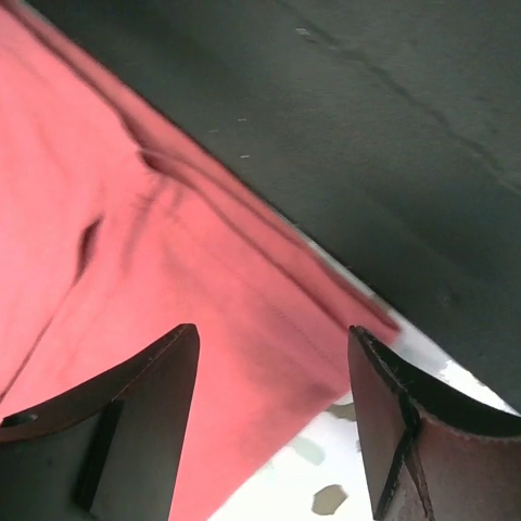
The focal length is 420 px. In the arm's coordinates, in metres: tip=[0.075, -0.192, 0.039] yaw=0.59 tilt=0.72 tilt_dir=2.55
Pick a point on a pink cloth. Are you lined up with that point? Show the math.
Pink cloth: at (43, 312)
Where the gripper would land, going straight down: (299, 308)
Offset right in the image ≈ -0.138 m
Offset up in the image ≈ -0.014 m
Image right, in the arm's axes = (cos(yaw), sin(yaw)) = (cos(0.59), sin(0.59)) = (0.831, 0.556)
Image up, in the arm's axes = (-sin(yaw), cos(yaw)) = (-0.556, 0.831)
Move = offset right × image right + offset up × image up = -0.138 × (0.831, 0.556) + (-0.014) × (-0.556, 0.831) = (-0.107, -0.088) m
New position = tip + move = (0.075, -0.192) + (-0.107, -0.088) = (-0.032, -0.280) m
Distance to move = √((-0.107)² + (-0.088)²) = 0.139 m
Lined up (within 0.02 m)? 0.139 ≥ 0.02, so no
